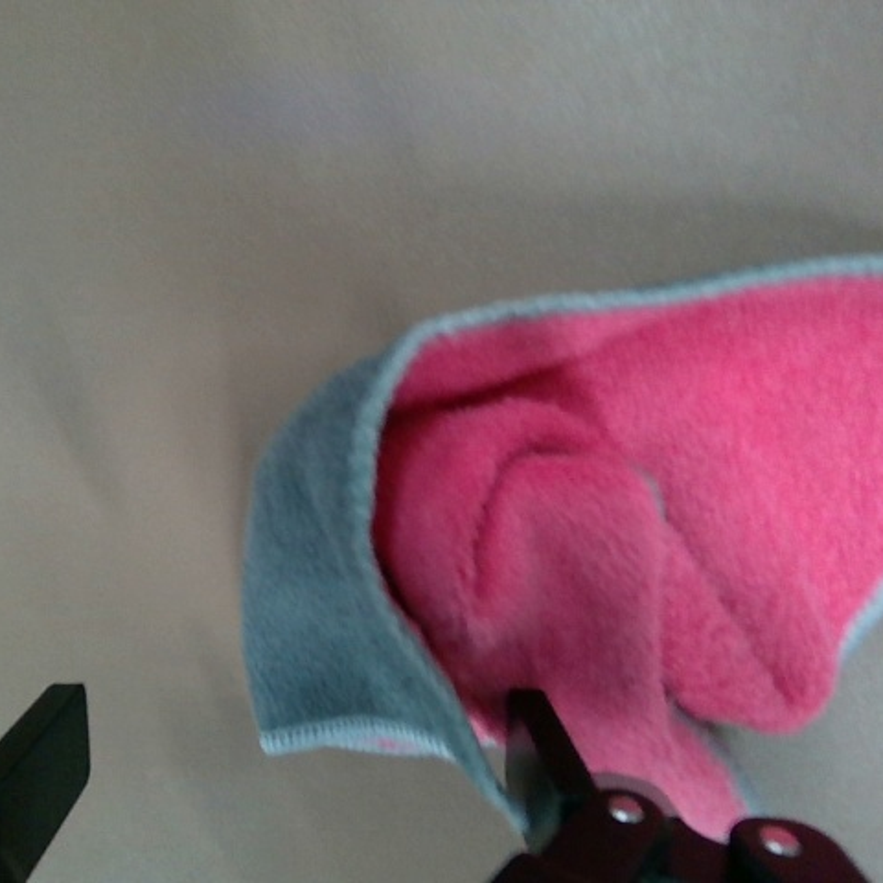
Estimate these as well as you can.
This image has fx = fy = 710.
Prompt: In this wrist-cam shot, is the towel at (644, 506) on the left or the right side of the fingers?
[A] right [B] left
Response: [A] right

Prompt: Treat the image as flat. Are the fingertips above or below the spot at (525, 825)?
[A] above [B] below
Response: [A] above

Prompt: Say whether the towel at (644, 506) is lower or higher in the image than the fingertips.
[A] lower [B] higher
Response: [B] higher

